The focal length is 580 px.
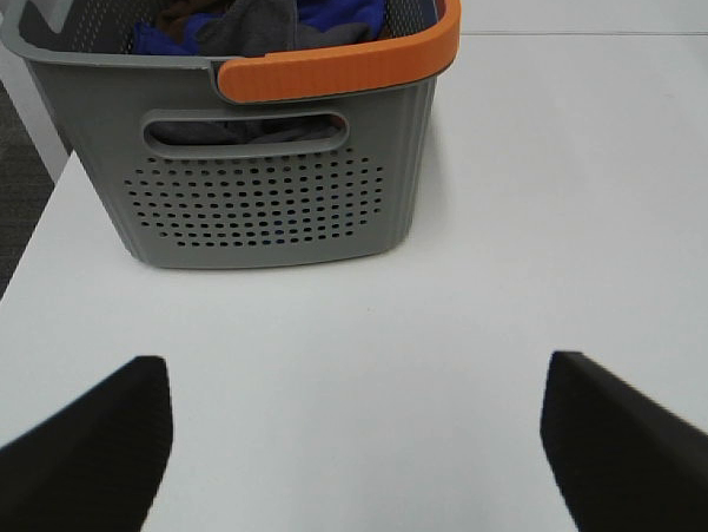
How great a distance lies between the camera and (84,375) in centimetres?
40.1

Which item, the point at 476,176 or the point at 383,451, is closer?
the point at 383,451

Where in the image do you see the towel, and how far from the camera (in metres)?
(255, 23), 0.443 metres

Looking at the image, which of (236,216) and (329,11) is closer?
(236,216)

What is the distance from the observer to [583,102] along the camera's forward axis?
60.6 centimetres

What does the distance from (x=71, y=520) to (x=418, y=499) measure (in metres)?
0.297

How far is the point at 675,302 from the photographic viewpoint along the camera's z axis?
17.43 inches

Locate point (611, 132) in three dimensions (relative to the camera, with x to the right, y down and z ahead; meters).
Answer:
(0.255, -0.132, 0.574)

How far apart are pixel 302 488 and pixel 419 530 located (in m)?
0.072

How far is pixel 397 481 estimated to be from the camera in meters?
0.357

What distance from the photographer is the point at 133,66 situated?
298 millimetres

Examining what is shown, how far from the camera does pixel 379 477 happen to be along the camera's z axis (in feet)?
1.176

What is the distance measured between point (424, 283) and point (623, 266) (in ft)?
0.527

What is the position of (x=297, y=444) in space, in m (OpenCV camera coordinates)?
(-0.035, 0.111, 0.371)

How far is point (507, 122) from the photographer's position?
23.01 inches

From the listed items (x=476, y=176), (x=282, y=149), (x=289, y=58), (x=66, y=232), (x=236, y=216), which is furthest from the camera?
(x=476, y=176)

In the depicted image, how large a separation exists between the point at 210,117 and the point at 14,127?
5.538ft

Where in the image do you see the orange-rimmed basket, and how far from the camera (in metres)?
(275,196), 0.391 metres

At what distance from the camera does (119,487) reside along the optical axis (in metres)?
0.099
